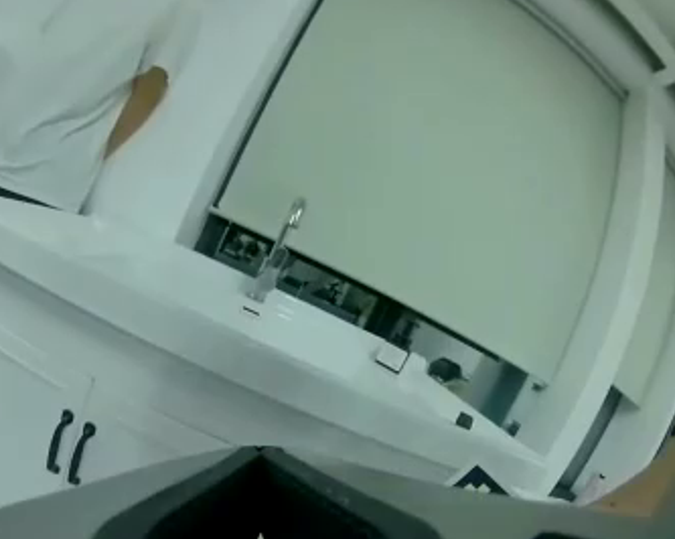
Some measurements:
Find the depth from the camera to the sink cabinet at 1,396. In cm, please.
Its depth is about 24.2cm.

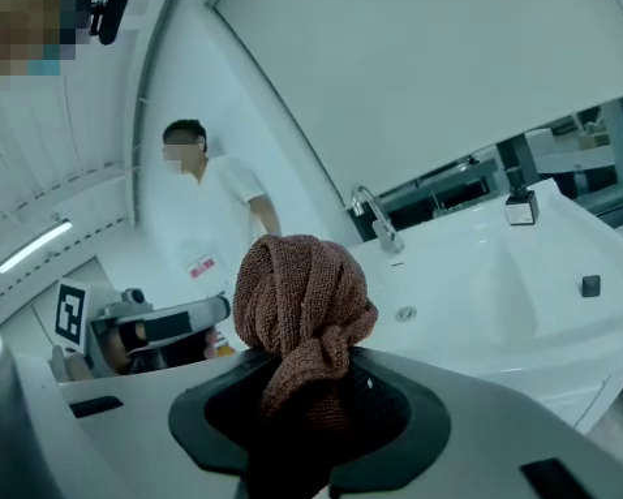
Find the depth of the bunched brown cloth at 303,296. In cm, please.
Its depth is about 8.8cm.

